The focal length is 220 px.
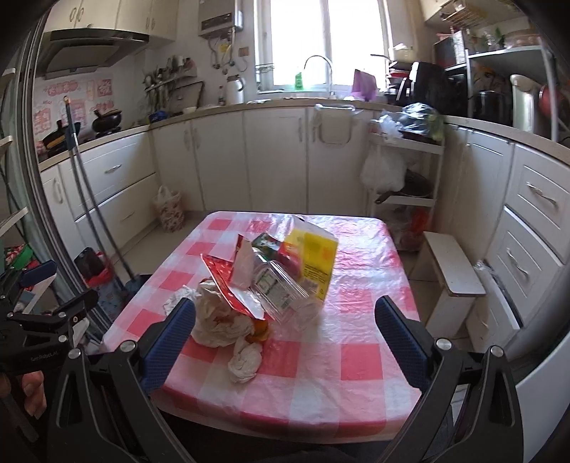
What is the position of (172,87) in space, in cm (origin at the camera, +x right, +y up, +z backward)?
(-99.7, 134.3, -140.3)

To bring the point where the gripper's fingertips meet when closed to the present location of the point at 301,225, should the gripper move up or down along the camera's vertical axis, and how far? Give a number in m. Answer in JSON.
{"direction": "up", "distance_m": 0.056}

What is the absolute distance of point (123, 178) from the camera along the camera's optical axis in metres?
1.095

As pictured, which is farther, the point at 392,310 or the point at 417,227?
the point at 417,227

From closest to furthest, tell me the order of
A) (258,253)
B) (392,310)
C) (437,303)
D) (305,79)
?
1. (392,310)
2. (258,253)
3. (437,303)
4. (305,79)

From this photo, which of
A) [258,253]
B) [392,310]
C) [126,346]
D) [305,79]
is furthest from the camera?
[305,79]

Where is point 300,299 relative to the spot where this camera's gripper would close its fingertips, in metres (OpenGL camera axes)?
(0.018, -0.038, -0.132)

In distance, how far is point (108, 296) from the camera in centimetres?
68.8

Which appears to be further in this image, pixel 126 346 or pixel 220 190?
pixel 220 190

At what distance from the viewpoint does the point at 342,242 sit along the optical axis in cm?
48.2

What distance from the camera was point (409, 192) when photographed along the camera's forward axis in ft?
3.075

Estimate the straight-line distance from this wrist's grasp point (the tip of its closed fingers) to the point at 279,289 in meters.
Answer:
0.157

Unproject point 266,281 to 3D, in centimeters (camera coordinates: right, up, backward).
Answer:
(-2.5, -6.0, -30.3)

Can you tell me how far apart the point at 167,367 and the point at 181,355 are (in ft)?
0.747

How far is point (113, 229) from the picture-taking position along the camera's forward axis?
1.063 meters

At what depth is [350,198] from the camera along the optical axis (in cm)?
123.3

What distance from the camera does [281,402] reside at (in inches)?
7.81

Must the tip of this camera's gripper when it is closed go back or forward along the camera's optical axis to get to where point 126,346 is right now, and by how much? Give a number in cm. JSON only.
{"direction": "back", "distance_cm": 6.9}

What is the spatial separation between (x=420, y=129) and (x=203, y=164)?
4.229ft

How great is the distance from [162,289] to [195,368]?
0.190m

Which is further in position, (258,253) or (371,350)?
(258,253)

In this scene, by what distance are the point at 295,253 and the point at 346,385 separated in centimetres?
20.9

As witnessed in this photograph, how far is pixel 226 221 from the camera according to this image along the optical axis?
0.592 meters

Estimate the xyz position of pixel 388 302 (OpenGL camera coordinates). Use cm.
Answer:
(5.1, -3.1, -9.6)

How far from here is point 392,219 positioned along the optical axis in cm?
113.4

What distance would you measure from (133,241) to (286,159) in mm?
1161

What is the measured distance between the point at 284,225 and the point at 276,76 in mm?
1574
